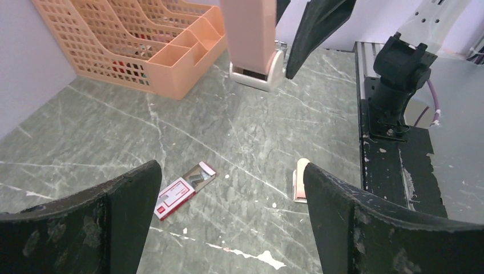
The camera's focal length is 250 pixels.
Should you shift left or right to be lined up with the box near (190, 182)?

left

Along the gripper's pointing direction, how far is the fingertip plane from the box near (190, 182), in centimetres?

12.4

